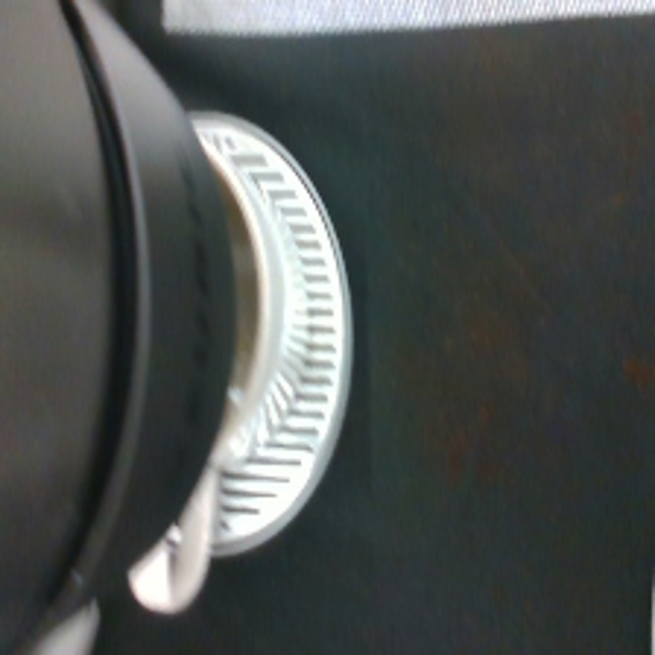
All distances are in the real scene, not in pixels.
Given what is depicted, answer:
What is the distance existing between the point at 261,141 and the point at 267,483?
11.8 cm

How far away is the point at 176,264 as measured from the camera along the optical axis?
6.05 inches

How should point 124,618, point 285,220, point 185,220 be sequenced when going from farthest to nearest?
point 124,618
point 285,220
point 185,220

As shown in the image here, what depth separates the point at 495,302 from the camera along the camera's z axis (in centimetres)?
38.2

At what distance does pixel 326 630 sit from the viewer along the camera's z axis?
386 millimetres

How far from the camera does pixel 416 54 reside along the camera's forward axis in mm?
389

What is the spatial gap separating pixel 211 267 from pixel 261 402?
0.496 feet

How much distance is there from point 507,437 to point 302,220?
0.432 feet

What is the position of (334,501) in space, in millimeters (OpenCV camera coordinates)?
(-2, 62, 387)

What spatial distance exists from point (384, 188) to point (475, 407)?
0.303 ft

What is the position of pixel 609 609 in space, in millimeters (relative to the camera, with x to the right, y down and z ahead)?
(139, 96, 372)

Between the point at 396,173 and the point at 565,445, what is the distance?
0.13 m

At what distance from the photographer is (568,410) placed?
37.7 cm

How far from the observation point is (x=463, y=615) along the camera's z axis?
0.38 m

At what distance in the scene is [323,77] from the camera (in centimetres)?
39.3

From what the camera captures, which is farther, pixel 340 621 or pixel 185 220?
pixel 340 621

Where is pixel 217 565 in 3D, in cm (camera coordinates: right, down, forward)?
(-6.6, 8.6, 39.2)

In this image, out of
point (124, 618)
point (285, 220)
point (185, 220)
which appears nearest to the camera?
point (185, 220)

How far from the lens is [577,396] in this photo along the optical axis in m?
0.38

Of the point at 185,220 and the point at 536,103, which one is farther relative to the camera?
the point at 536,103

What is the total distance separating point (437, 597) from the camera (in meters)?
0.38
